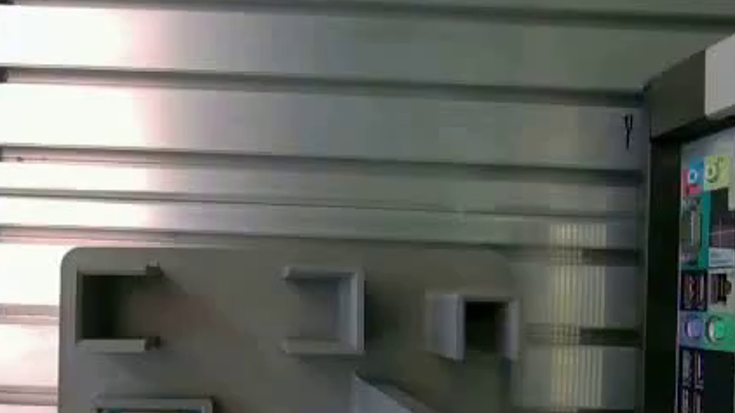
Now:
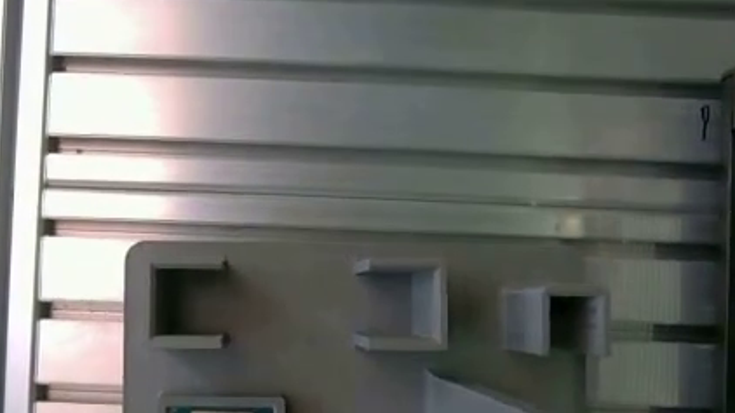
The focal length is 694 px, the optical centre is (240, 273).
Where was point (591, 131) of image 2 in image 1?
[517, 140]
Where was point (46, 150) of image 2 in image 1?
out of view
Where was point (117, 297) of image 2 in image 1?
[54, 301]
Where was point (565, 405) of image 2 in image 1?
[489, 407]
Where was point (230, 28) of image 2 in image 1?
[165, 40]
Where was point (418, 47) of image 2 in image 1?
[349, 58]
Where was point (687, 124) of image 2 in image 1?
[610, 132]
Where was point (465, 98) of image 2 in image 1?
[394, 107]
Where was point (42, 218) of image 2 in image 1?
out of view
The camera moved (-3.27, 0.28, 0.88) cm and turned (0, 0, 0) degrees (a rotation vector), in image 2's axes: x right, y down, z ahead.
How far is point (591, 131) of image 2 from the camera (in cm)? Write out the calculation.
Match in image 1: (517, 140)
Lens distortion: small
With the camera's turn undone = (517, 140) rotated by (0, 0, 0) degrees = (517, 140)
Parallax in x = 517 − 591 = -74 px
Pixels from centre = 517 − 240 = 277 px
Depth = (focal length × move right − pixels from centre × move ahead) ÷ parallax = (694 × (-3.27) − 277 × 0.88) ÷ (-74) = (-2269.38 − 243.76) ÷ (-74) = -2513.14 ÷ (-74) = 34.0 cm
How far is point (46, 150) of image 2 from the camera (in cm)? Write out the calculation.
Match in image 1: out of view, so can't triangulate
Depth by eye ≈ 33.8 cm
